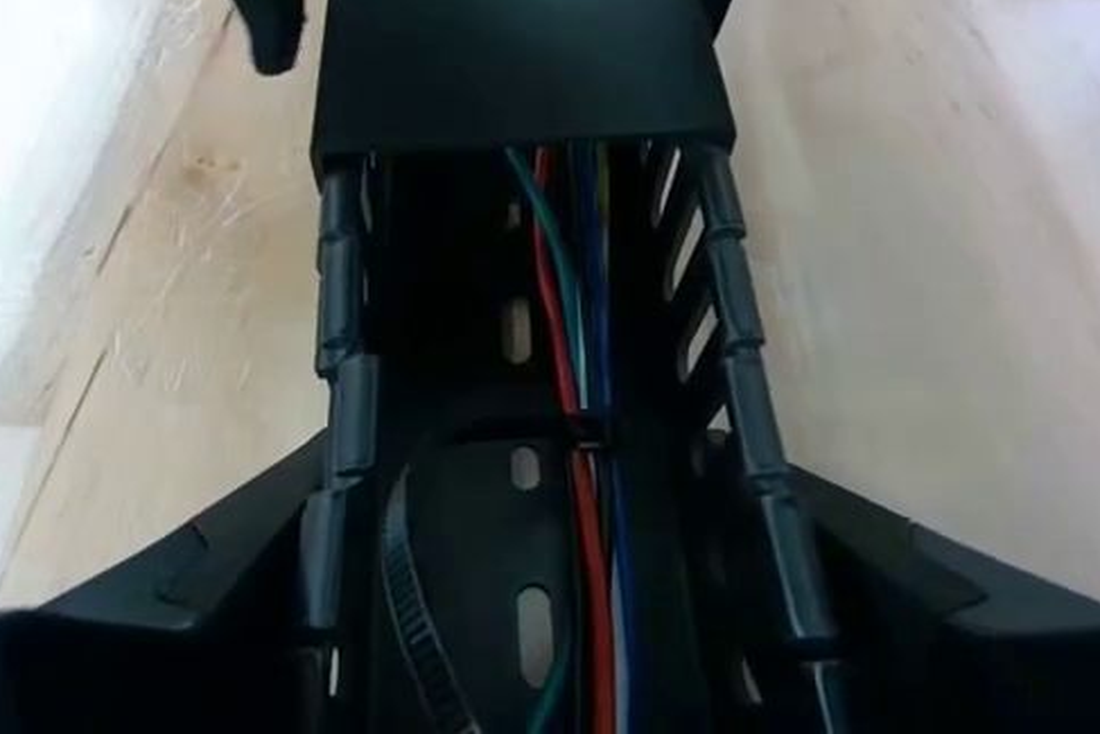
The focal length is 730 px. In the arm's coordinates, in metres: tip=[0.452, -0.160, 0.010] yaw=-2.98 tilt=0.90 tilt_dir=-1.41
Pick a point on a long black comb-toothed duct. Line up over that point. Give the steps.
Long black comb-toothed duct: pixel (342, 351)
Where the gripper would land: (526, 468)
Offset right in the picture ~ -0.023 m
Offset up in the picture ~ 0.000 m
Picture right, in the arm's axes = (cos(yaw), sin(yaw)) = (cos(-2.98), sin(-2.98)) = (-0.987, -0.161)
Picture up, in the arm's axes = (-sin(yaw), cos(yaw)) = (0.161, -0.987)
Move = offset right * picture right + offset up * picture up = -0.023 * (-0.987, -0.161) + 0.000 * (0.161, -0.987) = (0.023, 0.004) m
New position = tip + move = (0.452, -0.160) + (0.023, 0.004) = (0.475, -0.156) m
Distance to move = sqrt(0.023**2 + 0.004**2) = 0.023 m
Lined up before moving (within 0.02 m)? 0.023 >= 0.02, so no
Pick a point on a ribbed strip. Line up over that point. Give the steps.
Ribbed strip: pixel (405, 597)
Where the gripper would land: (526, 468)
Offset right in the picture ~ -0.018 m
Offset up in the picture ~ -0.019 m
Picture right, in the arm's axes = (cos(yaw), sin(yaw)) = (cos(-2.98), sin(-2.98)) = (-0.987, -0.161)
Picture up, in the arm's axes = (-sin(yaw), cos(yaw)) = (0.161, -0.987)
Move = offset right * picture right + offset up * picture up = -0.018 * (-0.987, -0.161) + (-0.019) * (0.161, -0.987) = (0.015, 0.022) m
New position = tip + move = (0.452, -0.160) + (0.015, 0.022) = (0.467, -0.138) m
Distance to move = sqrt(0.015**2 + 0.022**2) = 0.027 m
Lined up before moving (within 0.02 m)? 0.027 >= 0.02, so no
